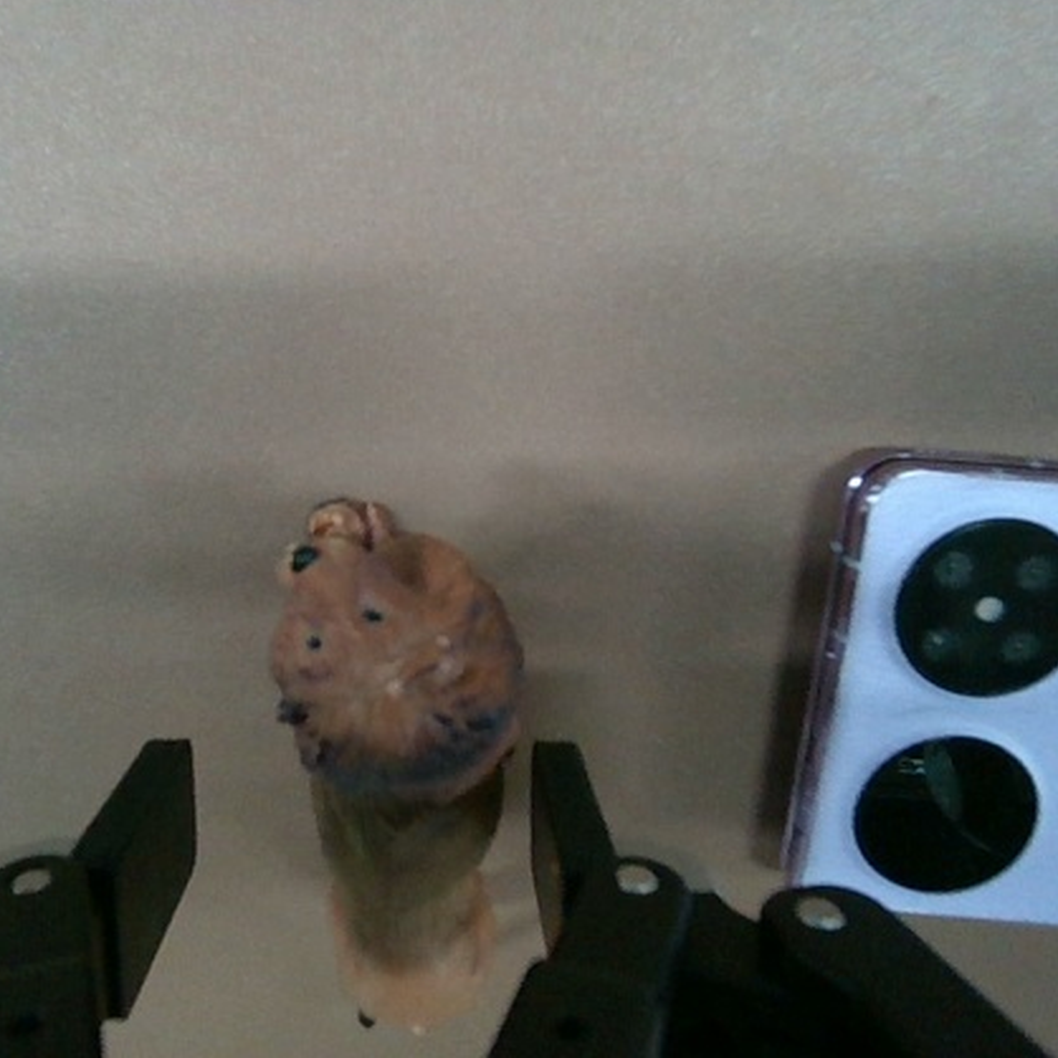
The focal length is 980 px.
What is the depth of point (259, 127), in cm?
16.9
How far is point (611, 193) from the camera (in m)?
0.17
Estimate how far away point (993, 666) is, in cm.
16.2
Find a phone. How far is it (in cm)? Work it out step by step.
Location: (1013, 747)
Endpoints: (998, 918), (1042, 462)
Apparent span = √((1042 − 998)² + (918 − 462)²) = 458 px
Physical span ≈ 8.2 cm
Distance = focal length × physical span ÷ apparent span = 980 × 8.2 ÷ 458 = 17.5 cm
